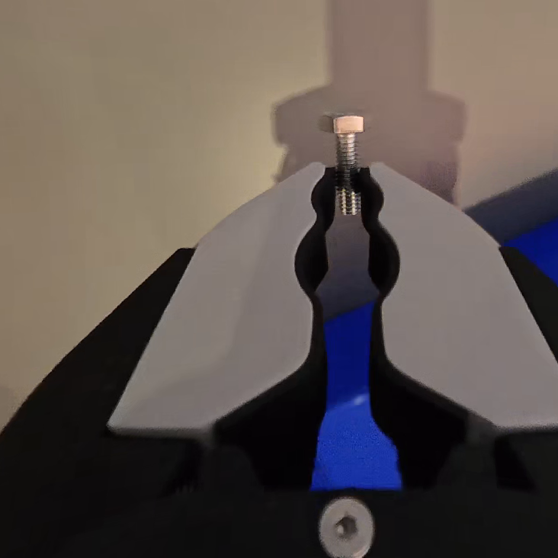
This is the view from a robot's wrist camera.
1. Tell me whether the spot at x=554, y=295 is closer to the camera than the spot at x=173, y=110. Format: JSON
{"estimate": true}
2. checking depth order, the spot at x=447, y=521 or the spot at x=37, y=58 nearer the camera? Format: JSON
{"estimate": "spot at x=447, y=521"}
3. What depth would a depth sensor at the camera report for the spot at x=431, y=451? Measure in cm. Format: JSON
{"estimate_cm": 7.5}
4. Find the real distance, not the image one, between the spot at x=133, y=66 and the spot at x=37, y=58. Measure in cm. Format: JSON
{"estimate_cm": 4.7}
